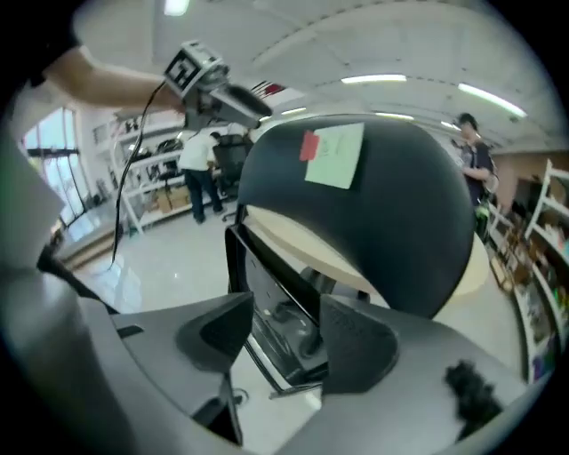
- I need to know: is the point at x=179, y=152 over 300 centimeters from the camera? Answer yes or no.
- no
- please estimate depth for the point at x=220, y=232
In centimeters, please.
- I'd say 155.0 centimeters.
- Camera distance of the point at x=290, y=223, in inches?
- It's 10.6 inches away.
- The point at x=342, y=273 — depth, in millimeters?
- It's 173 millimeters away.
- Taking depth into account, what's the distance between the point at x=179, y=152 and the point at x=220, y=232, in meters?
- Around 1.441 meters.
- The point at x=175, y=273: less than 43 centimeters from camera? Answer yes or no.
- no
